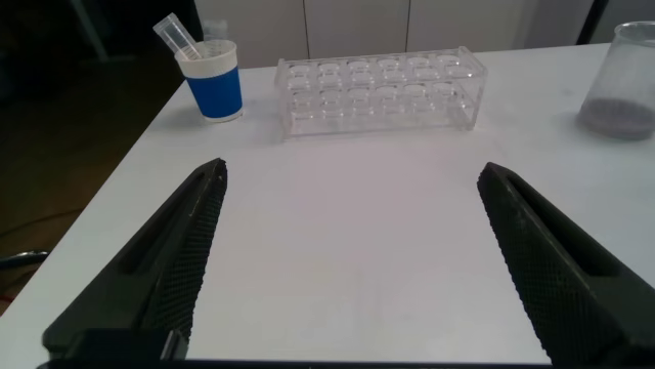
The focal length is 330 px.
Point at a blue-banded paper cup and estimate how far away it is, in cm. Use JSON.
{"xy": [210, 73], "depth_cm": 40.8}
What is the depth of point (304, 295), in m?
0.249
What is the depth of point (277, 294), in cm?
25.2
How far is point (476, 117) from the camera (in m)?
0.395
